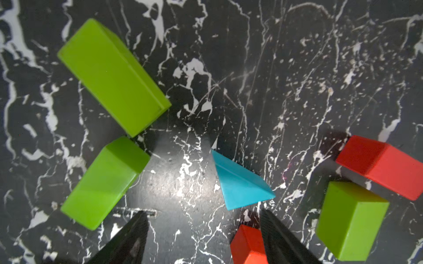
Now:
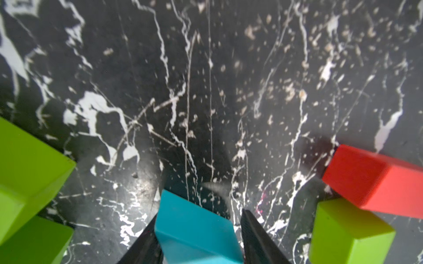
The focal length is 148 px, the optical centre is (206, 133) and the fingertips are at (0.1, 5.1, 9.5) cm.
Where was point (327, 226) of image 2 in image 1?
[336, 197]
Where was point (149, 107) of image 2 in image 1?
[229, 77]
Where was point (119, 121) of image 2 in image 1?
[207, 82]
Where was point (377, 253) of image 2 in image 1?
[374, 220]
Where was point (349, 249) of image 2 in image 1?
[353, 211]
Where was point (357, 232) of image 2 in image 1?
[360, 199]
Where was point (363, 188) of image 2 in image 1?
[367, 161]
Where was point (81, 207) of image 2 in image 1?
[161, 140]
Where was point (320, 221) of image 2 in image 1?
[330, 195]
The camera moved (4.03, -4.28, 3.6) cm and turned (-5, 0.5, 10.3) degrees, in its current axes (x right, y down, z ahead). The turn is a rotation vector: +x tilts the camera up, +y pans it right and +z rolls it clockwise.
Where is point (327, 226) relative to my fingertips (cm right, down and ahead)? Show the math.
Match in image 1: (336, 197)
Lens distortion: small
With the camera's turn undone = (336, 197) rotated by (5, -0.5, -10.3) degrees = (338, 159)
Parallax in y = 159 - 226 = -67 px
Pixels from centre = 159 - 133 = 26 px
Depth = (focal length · move down - pixels from centre · move ahead) / parallax = (148 · (-4.28) - 26 · 3.6) / (-67) = (-633.44 - 93.6) / (-67) = -727.04 / (-67) = 10.9 cm
Right of the camera ≈ 8.9 cm
Down from the camera ≈ 6.4 cm
From the fingertips = (right, down, depth) - fingertips = (8.9, 6.4, 10.9) - (0.1, 5.1, 9.5) = (8.8, 1.3, 1.4) cm
Would closing now pinch that exact spot? no
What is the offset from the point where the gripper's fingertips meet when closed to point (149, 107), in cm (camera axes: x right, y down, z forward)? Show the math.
Match in image 1: (229, 77)
Lens distortion: small
With the camera's turn undone = (229, 77) rotated by (5, -0.5, -10.3) degrees = (217, 59)
Parallax in x = 217 - 149 = 68 px
Pixels from centre = 217 - 206 = 11 px
Depth = (focal length · move right - pixels from centre · move ahead) / parallax = (148 · 4.03 - 11 · 3.6) / 68 = (596.44 - 39.6) / 68 = 556.84 / 68 = 8.2 cm
Right of the camera = (x - centre x) · depth / focal length = (149 - 206) · 8.2 / 148 = -3.2 cm
Down from the camera = (y - centre y) · depth / focal length = (107 - 133) · 8.2 / 148 = -1.4 cm
From the fingertips = (right, down, depth) - fingertips = (-3.2, -1.4, 8.2) - (0.1, 5.1, 9.5) = (-3.3, -6.5, -1.3) cm
Would closing now pinch that exact spot? no
